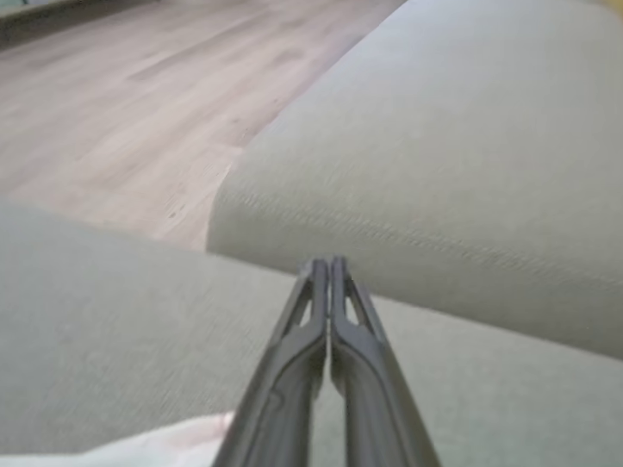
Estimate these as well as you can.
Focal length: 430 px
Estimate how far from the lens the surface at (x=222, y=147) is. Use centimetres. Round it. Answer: It's 121 cm away.
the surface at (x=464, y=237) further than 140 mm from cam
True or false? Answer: true
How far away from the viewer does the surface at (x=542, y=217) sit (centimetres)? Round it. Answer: That's 36 cm.
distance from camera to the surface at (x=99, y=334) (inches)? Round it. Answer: It's 9 in away.
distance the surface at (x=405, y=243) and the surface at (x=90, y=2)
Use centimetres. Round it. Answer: Around 307 cm.
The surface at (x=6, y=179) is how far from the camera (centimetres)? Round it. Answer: Around 110 cm.
